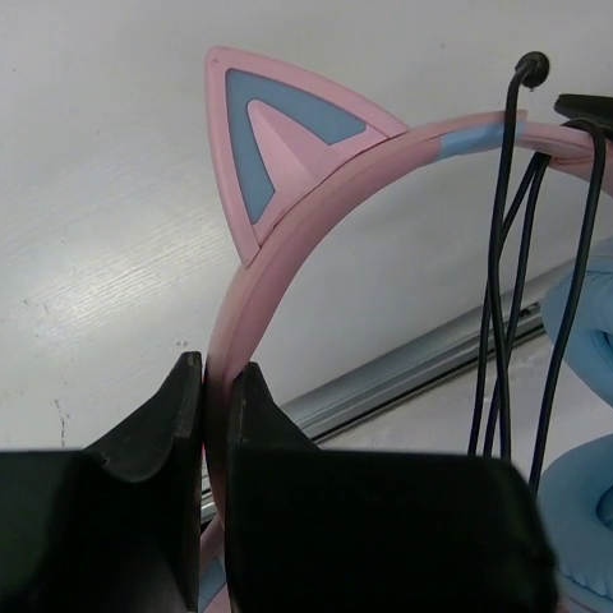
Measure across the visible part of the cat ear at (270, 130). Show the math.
Real size ≈ 4.0 cm
Edges: (208, 56), (317, 186)
Size in pixels = √((317 - 208)² + (186 - 56)²) = 170 px
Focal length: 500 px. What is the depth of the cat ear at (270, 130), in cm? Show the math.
Depth = focal length · real size / size in pixels = 500 · 4.0 / 170 = 11.8 cm
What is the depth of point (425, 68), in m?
0.382
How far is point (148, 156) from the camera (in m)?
0.395
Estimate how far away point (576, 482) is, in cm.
17.2
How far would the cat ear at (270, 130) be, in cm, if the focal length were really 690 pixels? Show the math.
Depth = focal length · real size / size in pixels = 690 · 4.0 / 170 = 16.2 cm
